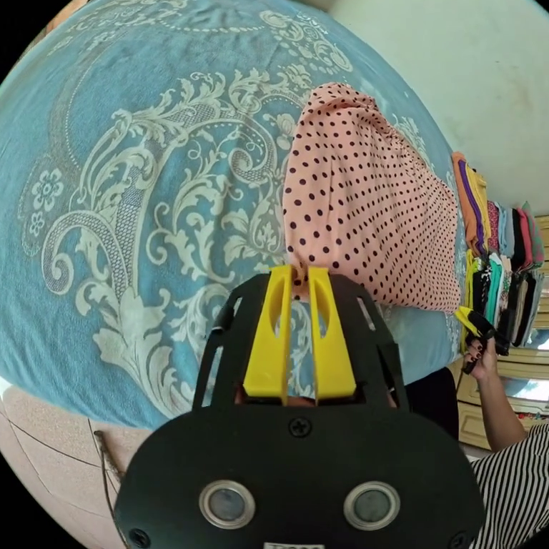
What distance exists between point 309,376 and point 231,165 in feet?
0.80

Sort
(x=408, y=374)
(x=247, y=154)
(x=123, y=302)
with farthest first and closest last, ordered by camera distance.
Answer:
(x=408, y=374) → (x=247, y=154) → (x=123, y=302)

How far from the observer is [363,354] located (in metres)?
0.07

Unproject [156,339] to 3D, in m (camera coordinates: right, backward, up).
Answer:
(-0.103, -0.152, -0.054)

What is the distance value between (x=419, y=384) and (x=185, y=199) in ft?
2.04

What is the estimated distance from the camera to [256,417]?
50 mm

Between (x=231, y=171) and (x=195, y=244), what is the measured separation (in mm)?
82

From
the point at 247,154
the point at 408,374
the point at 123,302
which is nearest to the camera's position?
the point at 123,302

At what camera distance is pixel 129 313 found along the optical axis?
0.14 m

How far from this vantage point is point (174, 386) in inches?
5.97

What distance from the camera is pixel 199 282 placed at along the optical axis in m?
0.17

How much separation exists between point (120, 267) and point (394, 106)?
2.268ft

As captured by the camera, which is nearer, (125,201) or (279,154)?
(125,201)

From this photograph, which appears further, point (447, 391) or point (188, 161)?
point (447, 391)

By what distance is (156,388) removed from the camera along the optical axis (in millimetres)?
144

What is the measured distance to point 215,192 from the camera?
0.588 ft

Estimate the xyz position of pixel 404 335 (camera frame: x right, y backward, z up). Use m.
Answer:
(0.245, -0.321, -0.118)

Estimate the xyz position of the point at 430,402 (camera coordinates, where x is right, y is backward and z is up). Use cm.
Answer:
(41.4, -36.9, -35.5)

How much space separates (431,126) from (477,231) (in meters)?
0.48

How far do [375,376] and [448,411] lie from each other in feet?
2.17

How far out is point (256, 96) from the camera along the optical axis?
0.20m

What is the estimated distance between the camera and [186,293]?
0.17 meters
